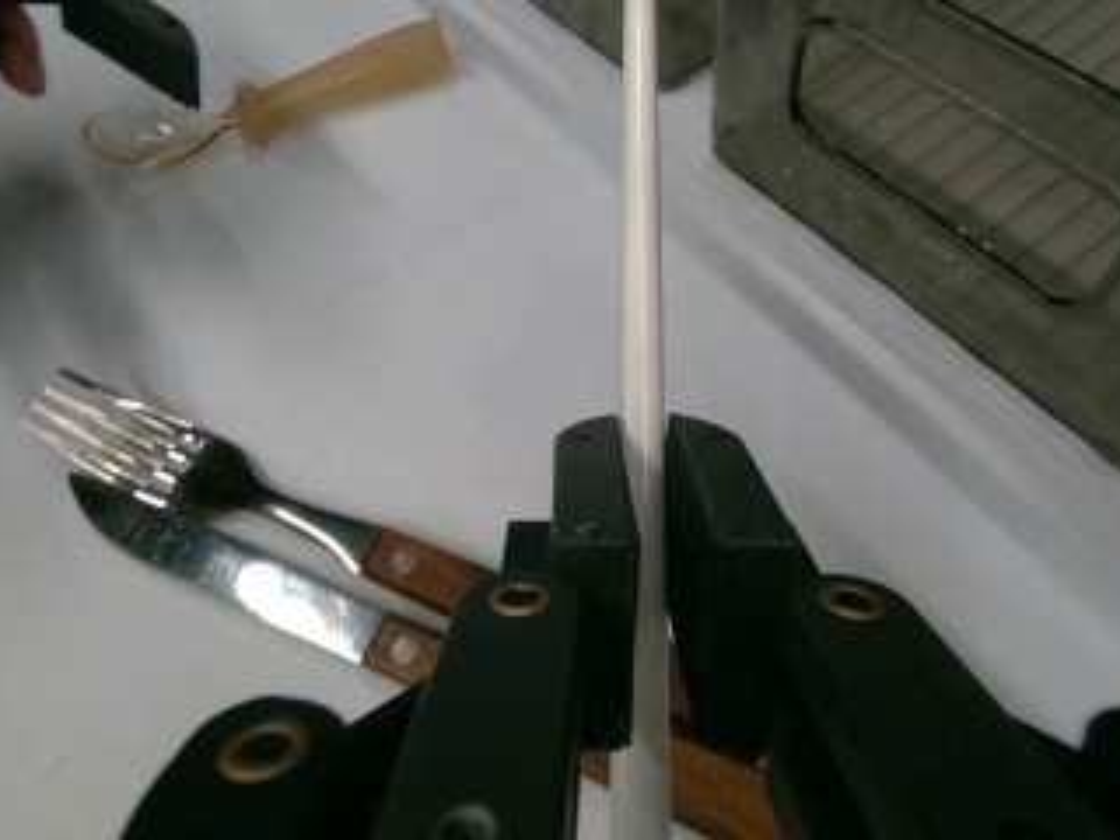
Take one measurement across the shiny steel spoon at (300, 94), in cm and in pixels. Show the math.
Real size ≈ 12.6 cm
Opposite edges: (100, 153), (446, 53)
Size in pixels = sqrt((446 - 100)^2 + (153 - 53)^2) = 360 px
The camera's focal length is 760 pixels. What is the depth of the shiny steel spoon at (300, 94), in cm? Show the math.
Distance from the camera = focal length * real size / size in pixels = 760 * 12.6 / 360 = 26.6 cm
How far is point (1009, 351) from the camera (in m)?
0.176
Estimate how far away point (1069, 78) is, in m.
0.127
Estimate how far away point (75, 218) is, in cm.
26.7
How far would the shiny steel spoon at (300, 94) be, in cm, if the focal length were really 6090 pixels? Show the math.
Distance from the camera = focal length * real size / size in pixels = 6090 * 12.6 / 360 = 213.2 cm
